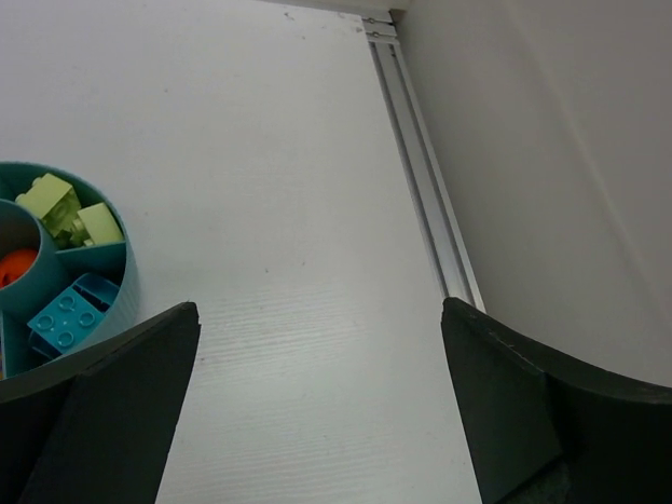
camera range to the spot at (193, 315): 146 millimetres
the spot at (621, 271) farther than the spot at (39, 181) by: 67 millimetres
depth at the spot at (634, 283): 343 millimetres
the spot at (444, 147) vs the spot at (344, 234) nearer: the spot at (344, 234)
camera-to-spot at (314, 55) distance: 547 millimetres
est. distance the spot at (444, 147) to the spot at (344, 234): 212 millimetres
